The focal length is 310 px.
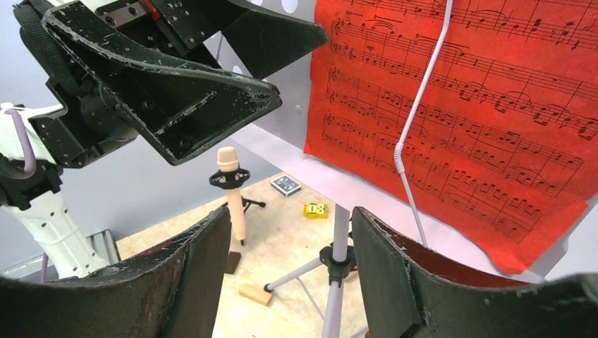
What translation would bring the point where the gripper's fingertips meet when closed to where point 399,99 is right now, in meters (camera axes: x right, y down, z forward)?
(0.075, -0.071, 0.067)

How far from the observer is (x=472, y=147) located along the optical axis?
0.635 feet

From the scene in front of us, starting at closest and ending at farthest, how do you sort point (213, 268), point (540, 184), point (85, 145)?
point (213, 268) < point (540, 184) < point (85, 145)

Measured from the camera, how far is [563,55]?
5.71 inches

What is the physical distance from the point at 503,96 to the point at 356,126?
0.11 meters

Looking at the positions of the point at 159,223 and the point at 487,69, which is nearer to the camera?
the point at 487,69

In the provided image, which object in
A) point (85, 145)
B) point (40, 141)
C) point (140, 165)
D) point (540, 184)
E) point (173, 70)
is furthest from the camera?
point (140, 165)

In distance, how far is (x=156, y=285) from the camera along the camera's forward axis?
0.226ft

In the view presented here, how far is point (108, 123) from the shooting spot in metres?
0.26

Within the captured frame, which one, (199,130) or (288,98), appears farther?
(288,98)

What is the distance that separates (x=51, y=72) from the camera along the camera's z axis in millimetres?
251

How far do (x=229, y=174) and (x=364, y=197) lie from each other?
18.99 inches

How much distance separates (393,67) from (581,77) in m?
0.10

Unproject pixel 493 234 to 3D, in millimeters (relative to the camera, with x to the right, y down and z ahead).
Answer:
(134, 44, 209)

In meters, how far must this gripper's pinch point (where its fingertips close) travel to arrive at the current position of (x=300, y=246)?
0.69

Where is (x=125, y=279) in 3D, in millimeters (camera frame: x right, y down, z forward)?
(-37, 23, 64)

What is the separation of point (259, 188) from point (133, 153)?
1.299 ft

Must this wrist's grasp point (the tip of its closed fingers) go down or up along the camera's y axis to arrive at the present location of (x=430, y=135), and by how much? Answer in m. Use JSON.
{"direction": "up", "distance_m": 0.045}

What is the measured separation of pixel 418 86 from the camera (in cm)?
20.2

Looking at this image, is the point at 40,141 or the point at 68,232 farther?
the point at 68,232

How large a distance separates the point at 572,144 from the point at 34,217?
0.64 meters

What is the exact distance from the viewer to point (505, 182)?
0.19 m

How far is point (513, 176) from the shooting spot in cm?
18.3

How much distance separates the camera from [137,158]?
2.765 ft

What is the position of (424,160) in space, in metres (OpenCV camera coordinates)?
(0.092, -0.008, 0.223)

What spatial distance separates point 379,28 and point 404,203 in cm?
13.9

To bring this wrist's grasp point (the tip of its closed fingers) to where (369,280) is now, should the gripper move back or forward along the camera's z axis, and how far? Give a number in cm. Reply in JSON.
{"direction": "back", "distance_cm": 3.4}
